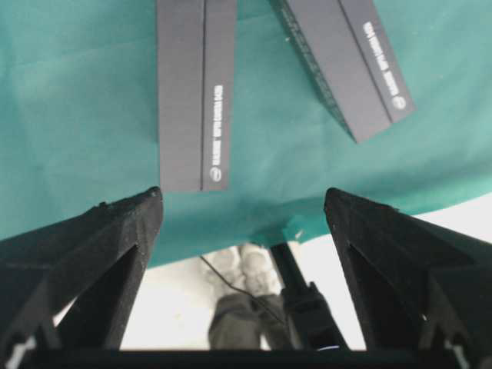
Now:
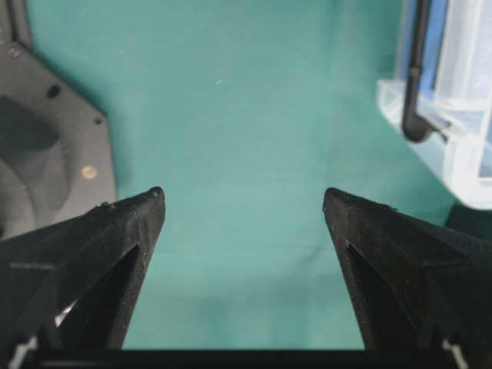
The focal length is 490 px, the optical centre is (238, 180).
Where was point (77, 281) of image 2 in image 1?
on the gripper
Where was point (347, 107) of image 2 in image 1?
out of view
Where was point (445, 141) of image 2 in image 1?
out of view
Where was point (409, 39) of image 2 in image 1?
out of view
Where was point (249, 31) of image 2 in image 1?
out of view
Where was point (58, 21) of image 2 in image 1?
out of view
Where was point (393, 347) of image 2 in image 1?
on the gripper
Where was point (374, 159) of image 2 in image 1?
out of view
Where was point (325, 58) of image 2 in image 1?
out of view
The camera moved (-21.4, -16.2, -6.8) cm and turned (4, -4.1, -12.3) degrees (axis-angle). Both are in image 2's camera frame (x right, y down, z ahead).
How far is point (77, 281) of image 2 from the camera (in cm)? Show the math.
In image 1: it moves with the camera, so can't triangulate
Depth ≈ 10.4 cm
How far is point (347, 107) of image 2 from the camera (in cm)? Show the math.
In image 1: out of view, so can't triangulate
Depth ≈ 41.5 cm
